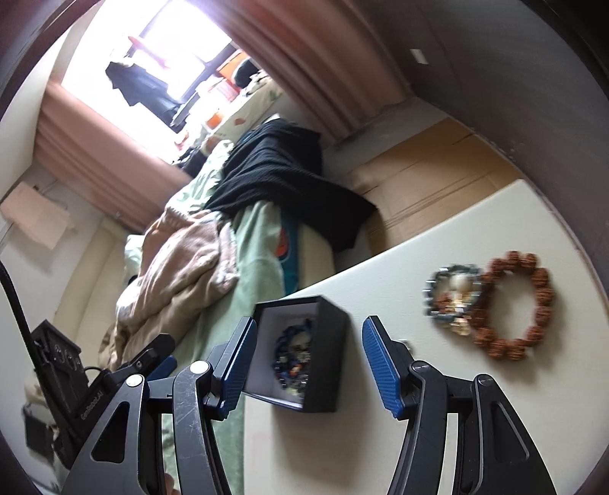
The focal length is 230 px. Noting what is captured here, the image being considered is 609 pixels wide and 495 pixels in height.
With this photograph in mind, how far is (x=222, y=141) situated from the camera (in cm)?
123.1

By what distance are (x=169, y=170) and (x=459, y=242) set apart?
190.1cm

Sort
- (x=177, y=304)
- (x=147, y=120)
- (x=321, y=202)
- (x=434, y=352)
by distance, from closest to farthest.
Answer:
(x=434, y=352) < (x=177, y=304) < (x=321, y=202) < (x=147, y=120)

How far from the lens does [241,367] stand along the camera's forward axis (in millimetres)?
88

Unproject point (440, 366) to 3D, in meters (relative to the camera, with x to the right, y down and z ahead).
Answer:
(0.115, 0.092, 0.167)

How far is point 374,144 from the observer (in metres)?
1.183

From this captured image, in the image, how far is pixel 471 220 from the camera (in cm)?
20.6

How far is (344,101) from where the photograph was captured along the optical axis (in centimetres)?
116.5

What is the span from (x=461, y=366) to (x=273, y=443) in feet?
0.755

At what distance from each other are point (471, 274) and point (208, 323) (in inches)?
18.64

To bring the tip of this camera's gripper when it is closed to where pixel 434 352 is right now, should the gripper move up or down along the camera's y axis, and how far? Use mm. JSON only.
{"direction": "down", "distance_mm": 45}

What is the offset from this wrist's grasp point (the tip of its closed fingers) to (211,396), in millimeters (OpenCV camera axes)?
(-35, 11, -61)

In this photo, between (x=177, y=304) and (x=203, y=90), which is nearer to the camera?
(x=177, y=304)

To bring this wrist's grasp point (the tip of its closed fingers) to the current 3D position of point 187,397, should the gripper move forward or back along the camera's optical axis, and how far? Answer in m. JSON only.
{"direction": "back", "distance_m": 0.070}

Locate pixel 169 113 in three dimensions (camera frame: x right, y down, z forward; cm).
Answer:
(-118.3, -126.4, 143.6)

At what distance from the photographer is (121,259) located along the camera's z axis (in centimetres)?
175.6

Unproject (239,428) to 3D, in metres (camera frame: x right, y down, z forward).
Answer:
(-0.100, 0.244, 0.269)

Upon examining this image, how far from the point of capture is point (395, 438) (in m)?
0.155

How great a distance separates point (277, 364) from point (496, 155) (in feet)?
3.323

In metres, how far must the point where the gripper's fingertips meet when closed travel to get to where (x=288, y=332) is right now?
0.161

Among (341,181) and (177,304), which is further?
(341,181)

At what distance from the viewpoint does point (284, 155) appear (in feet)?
2.760

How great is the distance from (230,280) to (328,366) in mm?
319

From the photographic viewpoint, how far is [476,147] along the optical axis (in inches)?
27.78

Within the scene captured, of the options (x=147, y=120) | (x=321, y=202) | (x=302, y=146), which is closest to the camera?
(x=321, y=202)

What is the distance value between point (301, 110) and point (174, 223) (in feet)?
3.380

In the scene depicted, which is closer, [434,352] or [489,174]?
[434,352]
